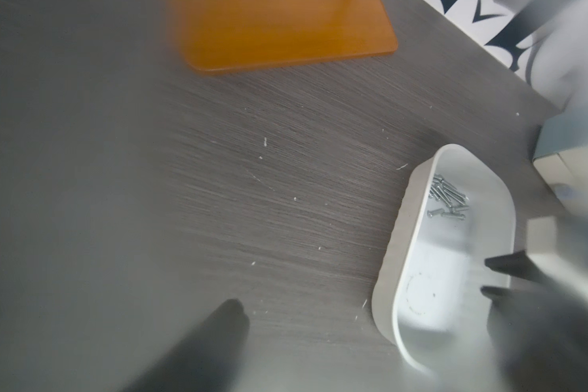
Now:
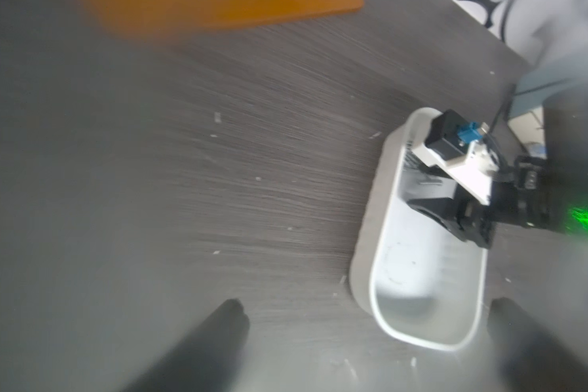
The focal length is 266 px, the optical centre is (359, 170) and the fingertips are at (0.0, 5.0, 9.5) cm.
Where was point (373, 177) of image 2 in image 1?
[399, 206]
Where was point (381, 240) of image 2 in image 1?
[405, 268]
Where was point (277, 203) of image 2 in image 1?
[310, 223]
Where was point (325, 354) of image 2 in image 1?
[342, 377]
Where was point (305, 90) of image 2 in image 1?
[341, 121]
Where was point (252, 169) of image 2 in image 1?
[291, 190]
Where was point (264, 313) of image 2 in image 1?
[289, 327]
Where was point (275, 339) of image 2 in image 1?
[295, 354]
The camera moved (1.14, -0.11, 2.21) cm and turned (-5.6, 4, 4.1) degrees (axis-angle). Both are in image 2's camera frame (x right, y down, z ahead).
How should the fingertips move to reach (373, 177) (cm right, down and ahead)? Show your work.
In image 1: (399, 206)
Lens distortion: small
Corrected for the turn = (399, 206) rotated by (5.6, -4, -4.1) degrees = (381, 177)
Parallax in x = 381 - 373 = 8 px, too small to triangulate
Depth by eye ~ 34.3 cm
Right of the camera = (x - centre x) * depth / focal length = (373 - 359) * 34.3 / 266 = 1.8 cm
Down from the camera = (y - centre y) * depth / focal length = (177 - 170) * 34.3 / 266 = 0.9 cm
From the fingertips = (right, down, depth) - fingertips = (1.8, 0.9, 34.3) - (0.0, 5.0, 9.5) = (1.8, -4.1, 24.8) cm
Would closing now pinch that exact spot? no
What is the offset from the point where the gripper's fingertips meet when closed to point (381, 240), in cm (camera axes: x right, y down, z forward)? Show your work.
In image 1: (405, 268)
Lens distortion: small, but non-square pixels can throw off triangulation
Depth by eye ~ 25.6 cm
Right of the camera ~ 2.2 cm
Down from the camera ~ 6.3 cm
From the fingertips = (right, down, depth) - fingertips = (2.2, 6.3, 25.6) - (0.0, 5.0, 9.5) = (2.2, 1.3, 16.1) cm
Would closing now pinch that exact spot? no
